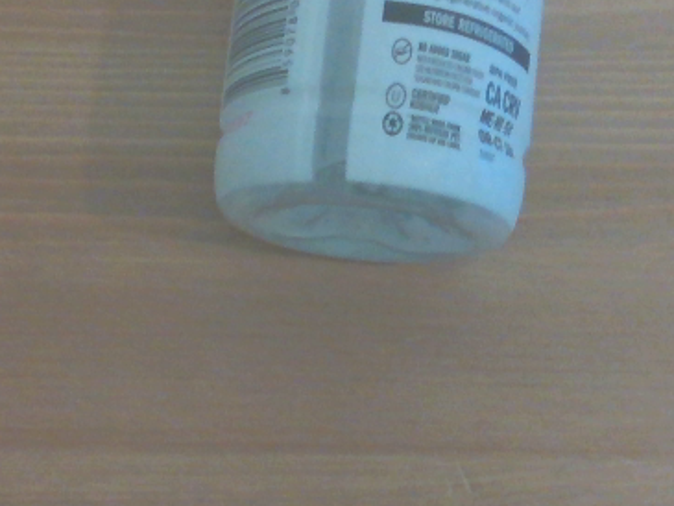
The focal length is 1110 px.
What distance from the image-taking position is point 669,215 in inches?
9.28

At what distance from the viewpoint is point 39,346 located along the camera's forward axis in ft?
0.728

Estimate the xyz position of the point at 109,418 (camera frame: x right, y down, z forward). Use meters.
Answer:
(-0.045, 0.033, 0.220)

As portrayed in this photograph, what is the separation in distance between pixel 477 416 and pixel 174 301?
0.065 m

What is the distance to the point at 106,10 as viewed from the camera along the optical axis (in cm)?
23.8

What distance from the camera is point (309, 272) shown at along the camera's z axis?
8.99 inches

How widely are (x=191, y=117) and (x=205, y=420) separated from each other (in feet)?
0.209

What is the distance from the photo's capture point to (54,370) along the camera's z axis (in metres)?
0.221

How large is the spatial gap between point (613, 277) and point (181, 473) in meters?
0.096

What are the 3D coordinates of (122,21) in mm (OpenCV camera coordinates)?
(-46, -50, 238)

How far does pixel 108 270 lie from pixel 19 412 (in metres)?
0.034

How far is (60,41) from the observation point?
236mm

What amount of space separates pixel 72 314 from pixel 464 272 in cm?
8.0

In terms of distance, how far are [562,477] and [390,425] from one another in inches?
1.36

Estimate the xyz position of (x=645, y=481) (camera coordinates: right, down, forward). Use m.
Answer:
(0.060, 0.045, 0.224)

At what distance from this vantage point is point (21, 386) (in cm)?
22.0

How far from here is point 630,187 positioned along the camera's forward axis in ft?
0.776

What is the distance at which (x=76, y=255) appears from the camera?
226mm
